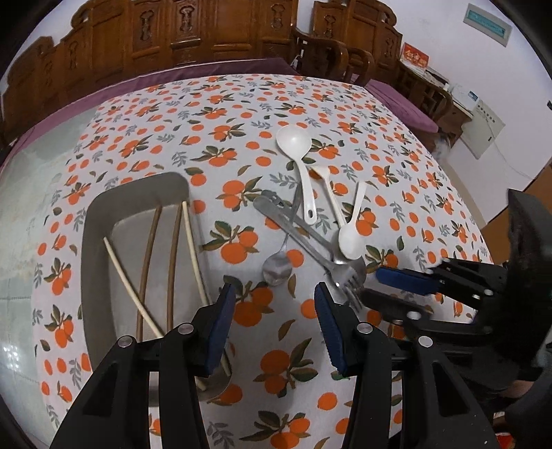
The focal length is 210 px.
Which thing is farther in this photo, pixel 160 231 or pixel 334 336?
pixel 160 231

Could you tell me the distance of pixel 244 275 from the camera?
211mm

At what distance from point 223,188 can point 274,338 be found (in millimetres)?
186

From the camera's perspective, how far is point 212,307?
98 mm

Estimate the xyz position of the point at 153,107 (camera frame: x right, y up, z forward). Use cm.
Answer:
(-26.7, 28.0, 34.6)

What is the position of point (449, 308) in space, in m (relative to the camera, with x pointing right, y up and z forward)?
(0.256, -0.108, 0.221)

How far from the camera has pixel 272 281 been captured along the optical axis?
212 millimetres

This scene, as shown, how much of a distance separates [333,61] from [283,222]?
2.442ft

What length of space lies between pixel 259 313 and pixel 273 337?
0.090ft

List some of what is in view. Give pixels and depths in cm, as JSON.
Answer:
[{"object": "counter", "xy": [242, 114], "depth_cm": 35.0}]

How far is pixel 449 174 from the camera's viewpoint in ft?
4.379

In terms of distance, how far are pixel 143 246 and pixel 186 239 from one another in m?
0.053

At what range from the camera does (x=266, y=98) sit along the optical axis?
0.399 m

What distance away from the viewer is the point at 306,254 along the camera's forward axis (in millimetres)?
233

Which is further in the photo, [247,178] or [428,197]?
[428,197]

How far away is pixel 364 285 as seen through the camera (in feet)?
0.734

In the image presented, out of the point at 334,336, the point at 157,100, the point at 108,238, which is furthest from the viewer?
the point at 157,100

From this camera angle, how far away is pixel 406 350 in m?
0.067
